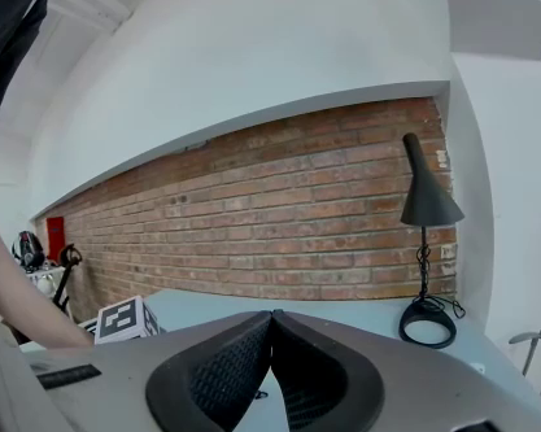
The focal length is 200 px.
Looking at the spot at column 196, row 199 and the spot at column 254, row 39, the camera sits closer to the spot at column 254, row 39.
The vector from the spot at column 300, row 42 to the spot at column 196, row 199 has a length of 72.5 cm.
Relative to the camera, the spot at column 332, row 47 sits at a depth of 48.2 cm.
